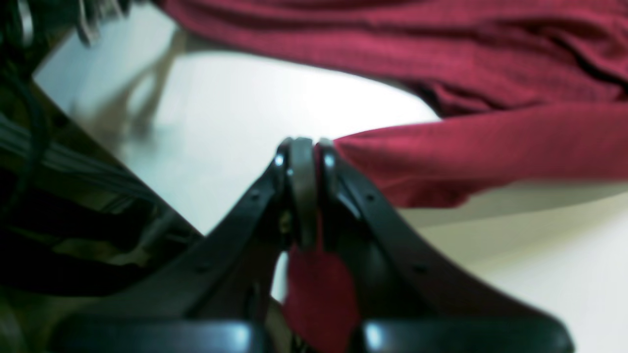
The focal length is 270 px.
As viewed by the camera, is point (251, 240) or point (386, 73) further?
point (386, 73)

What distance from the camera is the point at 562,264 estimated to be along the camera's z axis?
0.524 ft

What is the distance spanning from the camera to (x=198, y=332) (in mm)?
37

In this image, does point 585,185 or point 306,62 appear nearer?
point 585,185

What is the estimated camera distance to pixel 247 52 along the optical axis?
28.6 centimetres

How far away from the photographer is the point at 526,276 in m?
0.161

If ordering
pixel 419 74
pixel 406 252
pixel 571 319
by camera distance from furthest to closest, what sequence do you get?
pixel 419 74
pixel 571 319
pixel 406 252

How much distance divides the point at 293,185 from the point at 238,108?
0.190 meters

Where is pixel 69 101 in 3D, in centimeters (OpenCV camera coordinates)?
(-29.4, -9.1, 31.8)

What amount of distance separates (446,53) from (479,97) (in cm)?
5.1

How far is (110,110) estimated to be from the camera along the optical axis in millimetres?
299

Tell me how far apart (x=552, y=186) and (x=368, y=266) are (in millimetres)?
176

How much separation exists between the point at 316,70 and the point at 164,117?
0.164 metres

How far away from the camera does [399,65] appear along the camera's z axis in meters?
0.236

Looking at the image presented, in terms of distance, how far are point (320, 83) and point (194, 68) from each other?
14.9cm

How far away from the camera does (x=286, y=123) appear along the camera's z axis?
24.2 cm

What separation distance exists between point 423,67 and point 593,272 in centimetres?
18.2

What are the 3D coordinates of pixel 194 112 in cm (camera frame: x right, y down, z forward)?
(-12.2, -6.6, 27.2)

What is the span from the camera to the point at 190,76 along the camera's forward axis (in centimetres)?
29.2

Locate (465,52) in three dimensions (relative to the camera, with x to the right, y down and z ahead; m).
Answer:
(0.128, -0.106, 0.227)

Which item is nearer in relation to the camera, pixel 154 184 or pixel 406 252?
pixel 406 252

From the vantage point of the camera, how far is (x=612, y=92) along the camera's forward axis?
190mm

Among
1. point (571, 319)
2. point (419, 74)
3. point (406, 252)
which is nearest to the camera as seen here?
point (406, 252)
